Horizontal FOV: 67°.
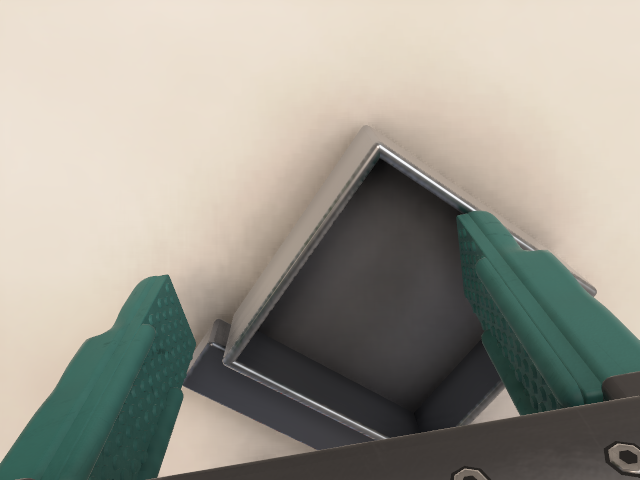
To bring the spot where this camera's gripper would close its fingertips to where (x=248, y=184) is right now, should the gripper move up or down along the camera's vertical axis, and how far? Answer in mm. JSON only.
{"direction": "up", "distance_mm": 33}

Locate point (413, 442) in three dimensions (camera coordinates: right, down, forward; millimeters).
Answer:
(12, 26, 63)

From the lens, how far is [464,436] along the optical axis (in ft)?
0.202

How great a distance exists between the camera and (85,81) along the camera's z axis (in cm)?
15.6

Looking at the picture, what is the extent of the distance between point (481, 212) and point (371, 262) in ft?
0.157

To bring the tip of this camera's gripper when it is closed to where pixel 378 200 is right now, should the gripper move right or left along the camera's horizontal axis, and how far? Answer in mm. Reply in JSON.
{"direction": "right", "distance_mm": 21}

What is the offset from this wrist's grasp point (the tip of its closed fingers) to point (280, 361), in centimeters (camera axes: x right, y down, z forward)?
(-1.4, 3.1, 2.4)

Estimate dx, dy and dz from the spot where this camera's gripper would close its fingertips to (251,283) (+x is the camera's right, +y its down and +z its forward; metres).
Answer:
(-0.026, 0.003, 0.033)

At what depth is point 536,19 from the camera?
0.504ft

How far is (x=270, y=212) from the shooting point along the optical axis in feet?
0.575

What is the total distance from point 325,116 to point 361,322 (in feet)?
0.255

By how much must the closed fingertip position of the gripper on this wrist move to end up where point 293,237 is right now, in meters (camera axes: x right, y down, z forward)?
(-0.009, -0.014, 0.013)

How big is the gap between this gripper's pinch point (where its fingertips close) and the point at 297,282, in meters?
0.026

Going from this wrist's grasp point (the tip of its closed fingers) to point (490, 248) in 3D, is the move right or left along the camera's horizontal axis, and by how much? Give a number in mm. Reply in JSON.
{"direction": "right", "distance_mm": 43}

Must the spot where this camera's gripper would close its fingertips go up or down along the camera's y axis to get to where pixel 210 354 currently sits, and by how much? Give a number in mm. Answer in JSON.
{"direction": "down", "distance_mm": 28}

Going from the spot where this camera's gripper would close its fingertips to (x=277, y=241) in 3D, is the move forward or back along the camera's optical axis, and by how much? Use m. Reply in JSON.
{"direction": "forward", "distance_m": 0.027}

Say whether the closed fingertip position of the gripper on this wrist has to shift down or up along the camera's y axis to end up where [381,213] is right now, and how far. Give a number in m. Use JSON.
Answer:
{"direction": "up", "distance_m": 0.023}

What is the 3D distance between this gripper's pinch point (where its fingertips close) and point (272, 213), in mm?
36

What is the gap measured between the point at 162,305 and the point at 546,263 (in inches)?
4.02

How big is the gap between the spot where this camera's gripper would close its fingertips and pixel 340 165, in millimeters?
40
